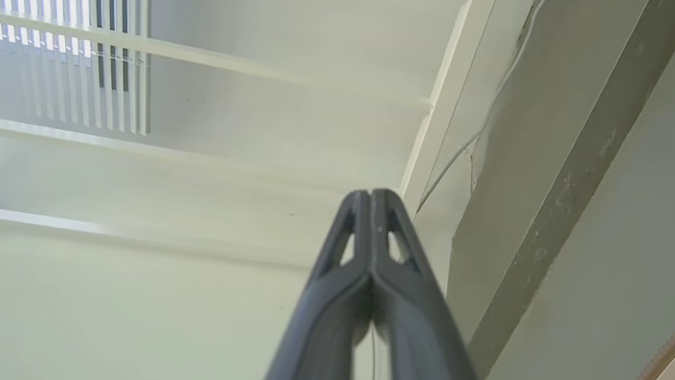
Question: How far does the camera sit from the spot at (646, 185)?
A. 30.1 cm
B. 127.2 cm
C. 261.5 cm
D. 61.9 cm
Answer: D

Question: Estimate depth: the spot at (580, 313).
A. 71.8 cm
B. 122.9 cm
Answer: A

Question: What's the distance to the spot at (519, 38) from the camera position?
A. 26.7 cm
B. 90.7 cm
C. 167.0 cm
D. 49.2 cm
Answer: B

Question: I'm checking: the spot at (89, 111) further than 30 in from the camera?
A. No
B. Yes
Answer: B

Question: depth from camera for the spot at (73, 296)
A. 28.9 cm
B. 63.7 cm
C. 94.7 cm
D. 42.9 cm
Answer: C

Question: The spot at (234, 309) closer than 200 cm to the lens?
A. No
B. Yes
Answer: B

